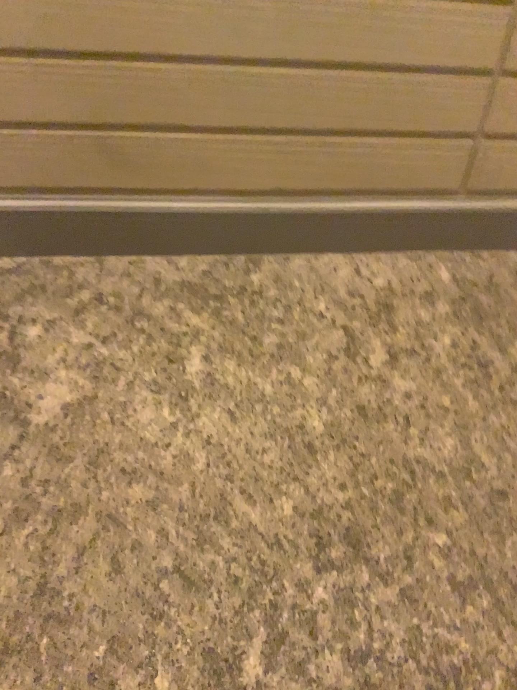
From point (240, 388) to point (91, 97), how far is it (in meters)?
1.47

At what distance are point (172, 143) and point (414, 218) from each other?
4.45 feet

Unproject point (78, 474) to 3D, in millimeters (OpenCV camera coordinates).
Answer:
(-585, 446, 1867)

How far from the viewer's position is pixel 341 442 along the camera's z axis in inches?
82.0

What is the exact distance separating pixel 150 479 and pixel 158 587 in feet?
1.25

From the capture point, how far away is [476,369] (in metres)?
2.50

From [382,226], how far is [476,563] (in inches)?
75.1

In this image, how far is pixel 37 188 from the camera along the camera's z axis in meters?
2.77

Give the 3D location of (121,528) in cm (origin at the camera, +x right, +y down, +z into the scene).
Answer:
(-41, 57, 172)

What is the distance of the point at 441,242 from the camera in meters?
3.22

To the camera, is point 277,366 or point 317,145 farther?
point 317,145

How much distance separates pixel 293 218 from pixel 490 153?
107cm

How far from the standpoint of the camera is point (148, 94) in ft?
8.50

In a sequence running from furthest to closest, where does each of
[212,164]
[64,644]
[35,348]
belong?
[212,164]
[35,348]
[64,644]

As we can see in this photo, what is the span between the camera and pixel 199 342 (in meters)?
2.50

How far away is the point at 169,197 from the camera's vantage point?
2.88 metres

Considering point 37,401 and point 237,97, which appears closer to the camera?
point 37,401

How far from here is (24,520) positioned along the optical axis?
171cm

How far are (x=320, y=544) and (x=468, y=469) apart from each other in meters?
0.65

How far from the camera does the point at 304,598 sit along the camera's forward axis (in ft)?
5.21

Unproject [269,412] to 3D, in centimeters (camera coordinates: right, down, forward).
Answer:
(4, 28, 217)

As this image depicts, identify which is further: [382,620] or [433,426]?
[433,426]

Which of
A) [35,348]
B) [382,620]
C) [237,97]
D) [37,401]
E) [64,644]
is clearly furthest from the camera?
[237,97]
